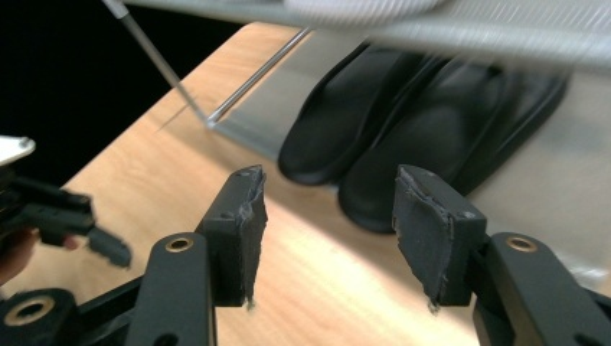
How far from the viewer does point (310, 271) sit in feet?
0.94

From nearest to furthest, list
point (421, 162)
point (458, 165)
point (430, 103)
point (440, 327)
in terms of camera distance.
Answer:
point (440, 327)
point (458, 165)
point (421, 162)
point (430, 103)

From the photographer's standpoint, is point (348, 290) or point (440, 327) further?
point (348, 290)

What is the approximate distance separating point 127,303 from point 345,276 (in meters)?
0.23

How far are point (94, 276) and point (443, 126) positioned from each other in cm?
41.6

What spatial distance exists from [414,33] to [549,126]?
25.2 cm

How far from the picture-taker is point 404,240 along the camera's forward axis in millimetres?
95

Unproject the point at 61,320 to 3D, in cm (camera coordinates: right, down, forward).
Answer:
(-4.1, 2.5, 5.2)

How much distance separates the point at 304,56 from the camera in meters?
0.48

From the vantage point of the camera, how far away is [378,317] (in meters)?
0.25

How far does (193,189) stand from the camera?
1.297 feet

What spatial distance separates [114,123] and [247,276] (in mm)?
929

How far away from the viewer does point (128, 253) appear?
250mm

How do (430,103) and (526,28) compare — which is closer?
(526,28)

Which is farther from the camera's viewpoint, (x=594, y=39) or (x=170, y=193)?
(x=170, y=193)

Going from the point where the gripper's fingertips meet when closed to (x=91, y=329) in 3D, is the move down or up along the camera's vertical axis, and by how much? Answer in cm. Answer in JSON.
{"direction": "down", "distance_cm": 2.4}

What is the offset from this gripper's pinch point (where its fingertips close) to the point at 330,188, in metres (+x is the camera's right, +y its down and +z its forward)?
(0.018, 0.009, 0.211)

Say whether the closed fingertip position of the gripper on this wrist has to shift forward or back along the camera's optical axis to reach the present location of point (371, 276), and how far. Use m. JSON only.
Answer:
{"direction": "forward", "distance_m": 0.154}

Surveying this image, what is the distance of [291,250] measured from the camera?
0.998ft

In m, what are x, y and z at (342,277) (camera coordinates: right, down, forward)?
(0.033, 0.092, 0.274)

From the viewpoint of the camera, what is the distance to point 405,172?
96 millimetres

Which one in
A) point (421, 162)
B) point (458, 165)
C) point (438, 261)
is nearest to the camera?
point (438, 261)

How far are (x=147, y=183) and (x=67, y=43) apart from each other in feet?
1.72

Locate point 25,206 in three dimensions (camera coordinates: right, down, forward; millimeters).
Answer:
(-219, 27, 243)

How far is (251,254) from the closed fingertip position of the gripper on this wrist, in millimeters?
43

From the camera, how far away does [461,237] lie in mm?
71

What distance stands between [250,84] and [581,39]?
436mm
